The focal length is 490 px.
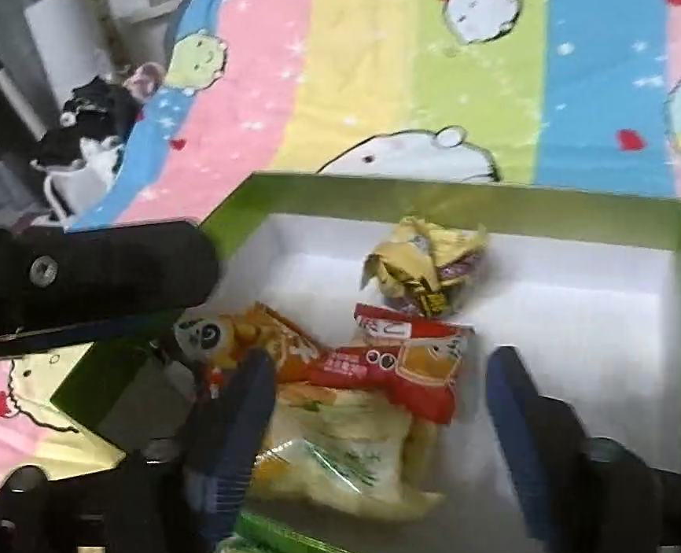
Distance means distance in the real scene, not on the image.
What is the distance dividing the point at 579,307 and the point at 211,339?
205 mm

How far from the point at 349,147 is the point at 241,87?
0.154m

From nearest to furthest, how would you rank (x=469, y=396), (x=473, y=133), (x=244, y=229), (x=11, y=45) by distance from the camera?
1. (x=469, y=396)
2. (x=244, y=229)
3. (x=473, y=133)
4. (x=11, y=45)

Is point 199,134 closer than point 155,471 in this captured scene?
No

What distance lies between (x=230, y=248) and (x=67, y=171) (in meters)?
0.431

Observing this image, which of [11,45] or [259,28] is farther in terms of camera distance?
[11,45]

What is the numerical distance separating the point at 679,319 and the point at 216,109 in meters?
0.480

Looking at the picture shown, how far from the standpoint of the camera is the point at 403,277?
0.250 meters

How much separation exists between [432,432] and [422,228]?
0.119 metres

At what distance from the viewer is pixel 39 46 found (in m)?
0.860

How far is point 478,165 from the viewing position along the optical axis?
1.276ft

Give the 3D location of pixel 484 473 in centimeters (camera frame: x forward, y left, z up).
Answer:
(20.5, -6.4, -9.2)

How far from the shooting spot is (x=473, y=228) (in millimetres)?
273

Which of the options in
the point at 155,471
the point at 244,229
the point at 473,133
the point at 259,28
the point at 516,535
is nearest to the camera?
the point at 155,471

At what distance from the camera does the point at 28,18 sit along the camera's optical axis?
2.655 ft

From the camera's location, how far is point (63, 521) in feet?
0.230

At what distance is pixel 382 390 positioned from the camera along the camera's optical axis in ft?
0.675

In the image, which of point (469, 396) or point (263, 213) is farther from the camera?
point (263, 213)

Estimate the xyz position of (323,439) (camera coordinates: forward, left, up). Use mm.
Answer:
(189, 8, -66)

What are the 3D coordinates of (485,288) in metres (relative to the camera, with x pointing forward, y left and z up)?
(0.290, -0.089, -0.008)

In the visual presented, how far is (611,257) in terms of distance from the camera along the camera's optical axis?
245mm

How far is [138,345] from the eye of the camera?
249mm

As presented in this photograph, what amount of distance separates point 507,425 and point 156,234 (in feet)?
0.273
